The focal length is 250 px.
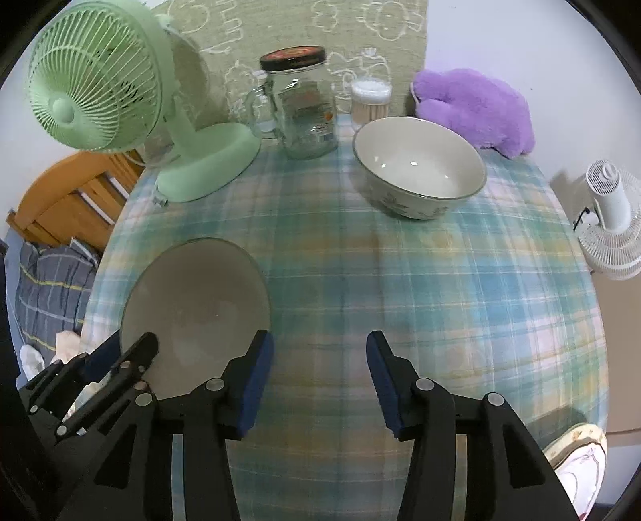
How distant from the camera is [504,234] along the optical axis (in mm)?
220

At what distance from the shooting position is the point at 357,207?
250 millimetres

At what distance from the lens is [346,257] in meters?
0.23

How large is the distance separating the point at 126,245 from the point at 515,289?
48.0 centimetres

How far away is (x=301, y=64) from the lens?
0.18 metres

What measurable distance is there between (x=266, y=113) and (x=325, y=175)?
0.647 feet

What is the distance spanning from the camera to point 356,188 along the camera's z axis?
0.860 feet

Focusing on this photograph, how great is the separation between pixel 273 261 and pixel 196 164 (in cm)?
20.0

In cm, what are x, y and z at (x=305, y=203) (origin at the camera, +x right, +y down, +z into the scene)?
(-1.4, -7.7, 25.9)

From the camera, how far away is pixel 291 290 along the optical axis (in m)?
0.22

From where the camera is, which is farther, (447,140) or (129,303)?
(447,140)

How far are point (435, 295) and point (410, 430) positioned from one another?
16.0cm

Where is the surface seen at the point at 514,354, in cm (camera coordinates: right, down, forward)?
(18.0, 7.4, 16.6)

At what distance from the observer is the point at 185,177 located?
0.932 ft

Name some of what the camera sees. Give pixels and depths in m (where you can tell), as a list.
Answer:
- dark lid [292, 59]
- purple plush [476, 108]: 0.233 m
- cotton-swab tub [371, 100]: 0.252 m
- patterned plate [577, 453]

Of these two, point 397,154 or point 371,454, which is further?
point 397,154

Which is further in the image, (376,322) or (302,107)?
(302,107)

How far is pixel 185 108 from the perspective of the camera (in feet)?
0.79
